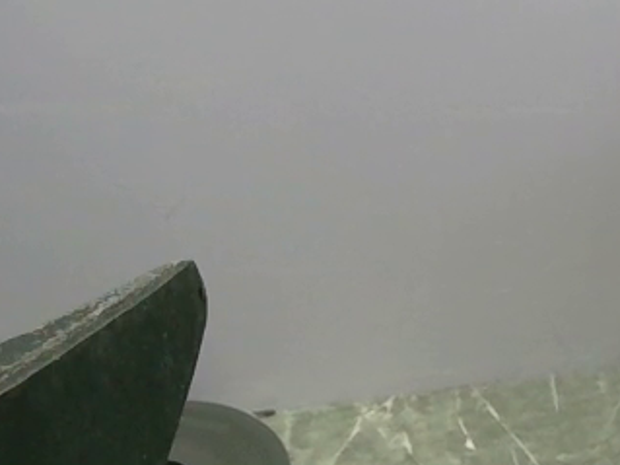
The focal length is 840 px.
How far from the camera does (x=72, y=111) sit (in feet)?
2.350

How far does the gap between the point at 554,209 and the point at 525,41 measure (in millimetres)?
175

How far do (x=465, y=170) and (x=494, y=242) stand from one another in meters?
0.086

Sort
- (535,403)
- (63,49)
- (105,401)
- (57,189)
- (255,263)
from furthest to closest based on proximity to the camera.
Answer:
1. (535,403)
2. (255,263)
3. (57,189)
4. (63,49)
5. (105,401)

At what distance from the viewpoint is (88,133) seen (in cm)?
72.5

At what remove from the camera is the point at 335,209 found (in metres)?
0.781

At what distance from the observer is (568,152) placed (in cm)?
79.2

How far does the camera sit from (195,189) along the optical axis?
756 mm

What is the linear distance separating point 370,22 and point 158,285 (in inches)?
24.12

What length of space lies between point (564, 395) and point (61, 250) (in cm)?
50.5

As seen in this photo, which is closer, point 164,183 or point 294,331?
point 164,183

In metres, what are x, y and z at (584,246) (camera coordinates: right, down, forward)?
(0.284, 0.015, 0.837)

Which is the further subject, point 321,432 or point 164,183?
point 321,432

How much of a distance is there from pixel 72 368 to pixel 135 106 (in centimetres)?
63.2

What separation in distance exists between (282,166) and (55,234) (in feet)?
0.641

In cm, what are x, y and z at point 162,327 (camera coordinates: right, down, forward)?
(-2.2, 1.5, 13.9)

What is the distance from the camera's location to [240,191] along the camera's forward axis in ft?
2.503

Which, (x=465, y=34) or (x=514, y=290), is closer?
(x=465, y=34)

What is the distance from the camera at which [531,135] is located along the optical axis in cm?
77.9

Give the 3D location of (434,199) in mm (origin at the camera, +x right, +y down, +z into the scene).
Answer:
(120, -32, 791)

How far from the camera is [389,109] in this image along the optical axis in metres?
0.749

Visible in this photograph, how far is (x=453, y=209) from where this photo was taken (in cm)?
79.8

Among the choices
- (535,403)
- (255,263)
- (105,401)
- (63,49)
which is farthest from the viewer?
(535,403)
